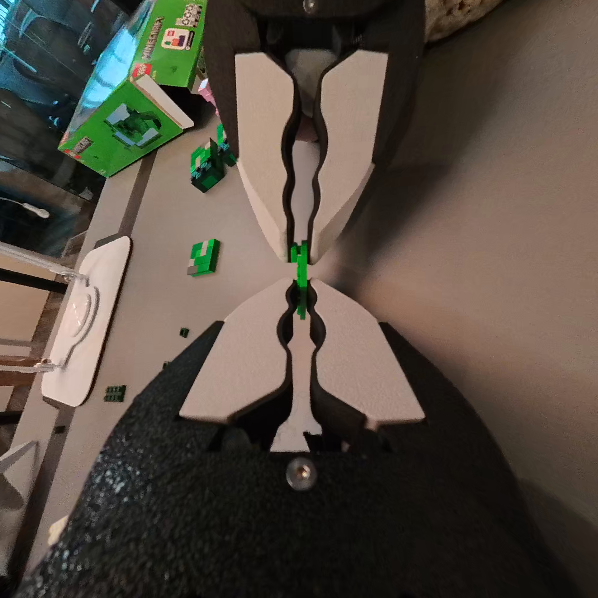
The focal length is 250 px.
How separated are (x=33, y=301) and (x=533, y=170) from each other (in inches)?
159.09

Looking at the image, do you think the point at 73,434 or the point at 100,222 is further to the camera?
the point at 100,222

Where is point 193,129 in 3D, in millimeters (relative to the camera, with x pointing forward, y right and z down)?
(342, -144, -232)

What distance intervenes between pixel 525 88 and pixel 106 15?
14.077 feet

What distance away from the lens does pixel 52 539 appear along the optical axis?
0.231m

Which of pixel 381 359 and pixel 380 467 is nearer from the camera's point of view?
pixel 380 467

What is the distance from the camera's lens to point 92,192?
8.177ft

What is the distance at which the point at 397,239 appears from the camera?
0.146 meters

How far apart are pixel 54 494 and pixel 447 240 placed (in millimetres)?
445

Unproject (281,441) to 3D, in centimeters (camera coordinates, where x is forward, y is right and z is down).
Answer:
(15.0, -1.1, 8.6)

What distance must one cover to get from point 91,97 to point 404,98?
51.4cm

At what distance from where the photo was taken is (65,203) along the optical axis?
9.474ft

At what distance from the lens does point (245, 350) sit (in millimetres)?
83

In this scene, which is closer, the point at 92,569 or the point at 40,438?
the point at 92,569

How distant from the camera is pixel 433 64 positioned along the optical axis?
165 millimetres

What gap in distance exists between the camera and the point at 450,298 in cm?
12.4

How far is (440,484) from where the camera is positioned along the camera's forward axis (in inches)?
1.90

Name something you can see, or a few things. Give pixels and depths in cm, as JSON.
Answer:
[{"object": "partly built green model", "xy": [210, 165], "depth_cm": 25.4}, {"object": "flat green assembly", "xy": [204, 257], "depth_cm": 23.5}, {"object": "thin bright green lego plate", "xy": [301, 291], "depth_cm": 12.4}, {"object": "grey table", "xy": [168, 291], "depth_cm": 26.5}, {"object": "green lego box", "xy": [129, 106], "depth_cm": 32.3}]
